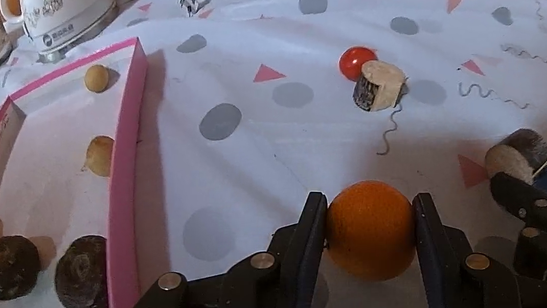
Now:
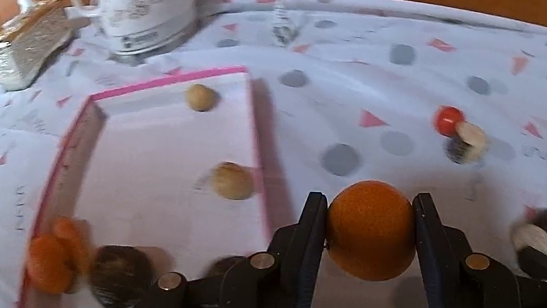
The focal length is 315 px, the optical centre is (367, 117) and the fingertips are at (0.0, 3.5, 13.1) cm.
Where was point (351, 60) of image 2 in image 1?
[256, 17]
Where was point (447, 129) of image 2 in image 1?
[354, 72]
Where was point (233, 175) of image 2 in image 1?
[100, 148]
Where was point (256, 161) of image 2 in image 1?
[130, 132]
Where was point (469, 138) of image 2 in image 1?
[377, 78]
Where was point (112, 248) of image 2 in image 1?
[5, 239]
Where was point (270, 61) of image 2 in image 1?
[171, 31]
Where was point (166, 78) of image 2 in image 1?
[69, 65]
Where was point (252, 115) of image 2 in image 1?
[133, 85]
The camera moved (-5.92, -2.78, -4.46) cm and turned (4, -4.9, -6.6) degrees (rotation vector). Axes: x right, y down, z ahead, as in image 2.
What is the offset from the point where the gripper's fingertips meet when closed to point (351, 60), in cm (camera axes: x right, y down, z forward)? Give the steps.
Same point in image 1: (256, 17)
Lens distortion: too large to triangulate
Estimated depth ≈ 35.8 cm
Right of the camera = (x - centre x) · depth / focal length = (351 - 367) · 35.8 / 315 = -1.8 cm
Down from the camera = (y - centre y) · depth / focal length = (60 - 117) · 35.8 / 315 = -6.5 cm
From the fingertips = (right, down, depth) - fingertips = (-1.8, -6.5, 35.8) - (0.0, 3.5, 13.1) = (-1.8, -10.0, 22.7) cm
Would closing now pinch that exact spot? no
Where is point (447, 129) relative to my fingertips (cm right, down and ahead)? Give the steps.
Same point in image 1: (354, 72)
Lens distortion: small
Without the rotation = (354, 72) rotated by (-4, 4.9, 6.6) degrees = (385, 95)
Disparity in x = 385 - 447 = -62 px
Pixels from centre = 385 - 367 = 18 px
Depth = (focal length · move right - pixels from centre · move ahead) / disparity = (315 · (-5.92) - 18 · (-4.46)) / (-62) = (-1864.8 - (-80.28)) / (-62) = -1784.52 / (-62) = 28.8 cm
Right of the camera ≈ 7.5 cm
Down from the camera ≈ 1.2 cm
From the fingertips = (right, down, depth) - fingertips = (7.5, 1.2, 28.8) - (0.0, 3.5, 13.1) = (7.5, -2.3, 15.7) cm
Would closing now pinch that exact spot? no
